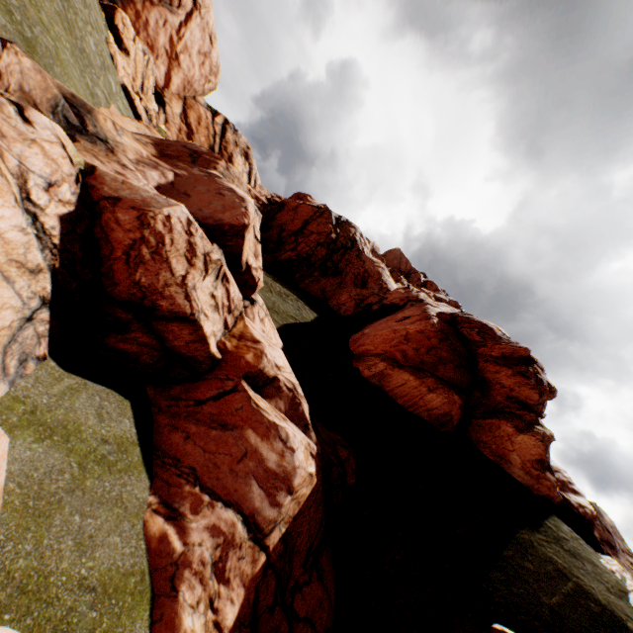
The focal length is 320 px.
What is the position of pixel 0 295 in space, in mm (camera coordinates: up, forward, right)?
(438, 6516, -6505)

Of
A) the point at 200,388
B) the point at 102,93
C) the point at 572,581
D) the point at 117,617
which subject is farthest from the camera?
the point at 102,93

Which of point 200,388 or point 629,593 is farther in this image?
point 629,593

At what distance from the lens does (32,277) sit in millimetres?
7270

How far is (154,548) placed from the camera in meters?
7.31

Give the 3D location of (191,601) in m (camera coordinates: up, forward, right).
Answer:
(-6.24, 6.92, -2.73)

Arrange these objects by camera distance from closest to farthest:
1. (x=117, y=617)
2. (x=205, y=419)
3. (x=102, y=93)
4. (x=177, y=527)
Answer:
(x=117, y=617), (x=177, y=527), (x=205, y=419), (x=102, y=93)

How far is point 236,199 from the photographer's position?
13469 mm

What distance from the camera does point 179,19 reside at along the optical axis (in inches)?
1657

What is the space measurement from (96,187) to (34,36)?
897 cm

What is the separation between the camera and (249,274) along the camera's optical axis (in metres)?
15.1

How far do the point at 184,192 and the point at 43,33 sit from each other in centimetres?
865

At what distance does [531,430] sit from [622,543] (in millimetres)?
7129

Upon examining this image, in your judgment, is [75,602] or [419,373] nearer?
[75,602]

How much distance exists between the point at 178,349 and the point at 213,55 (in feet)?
191

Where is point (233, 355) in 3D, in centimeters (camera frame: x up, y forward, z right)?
(-148, 1201, -313)

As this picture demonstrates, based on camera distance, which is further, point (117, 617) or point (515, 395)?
point (515, 395)

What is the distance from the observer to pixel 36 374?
289 inches

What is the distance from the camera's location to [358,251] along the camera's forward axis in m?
38.4

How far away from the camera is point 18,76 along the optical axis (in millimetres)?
9656

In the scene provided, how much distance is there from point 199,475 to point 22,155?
9126 millimetres

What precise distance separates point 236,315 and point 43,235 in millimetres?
6747

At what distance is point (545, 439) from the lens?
17.6 metres
